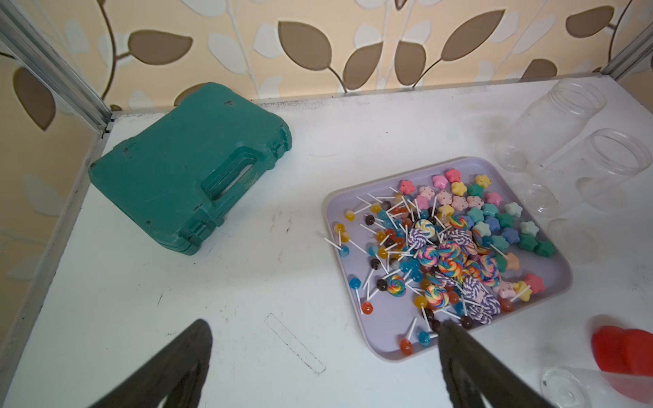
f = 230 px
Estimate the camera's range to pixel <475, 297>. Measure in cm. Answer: 29.7 cm.
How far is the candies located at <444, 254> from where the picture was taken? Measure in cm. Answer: 30.5 cm.
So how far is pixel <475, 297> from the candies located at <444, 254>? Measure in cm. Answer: 6.4 cm.
